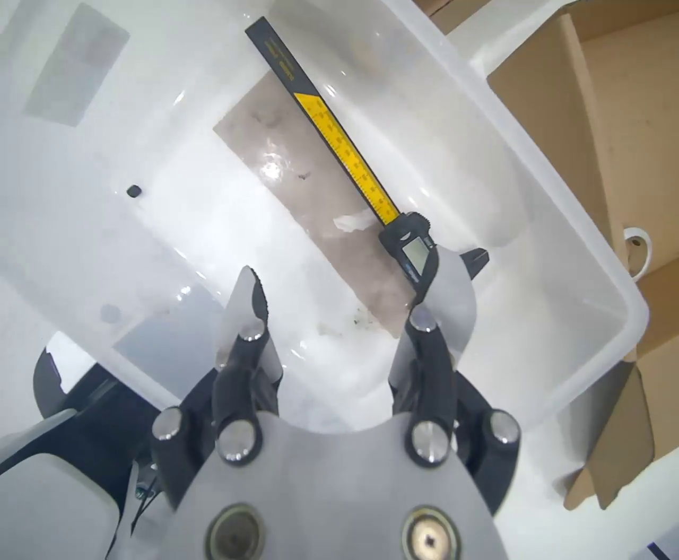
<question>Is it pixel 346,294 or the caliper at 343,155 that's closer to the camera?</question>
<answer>Should be the caliper at 343,155.</answer>
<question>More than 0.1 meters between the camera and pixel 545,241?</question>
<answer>yes</answer>
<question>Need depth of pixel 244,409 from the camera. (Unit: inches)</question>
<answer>Its depth is about 2.5 inches.</answer>
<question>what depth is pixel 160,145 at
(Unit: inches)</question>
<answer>Depth: 7.0 inches.</answer>
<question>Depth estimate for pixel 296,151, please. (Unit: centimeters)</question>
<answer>18.1 centimeters, roughly.</answer>
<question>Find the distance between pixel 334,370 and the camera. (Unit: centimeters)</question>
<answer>About 22.3 centimeters.</answer>
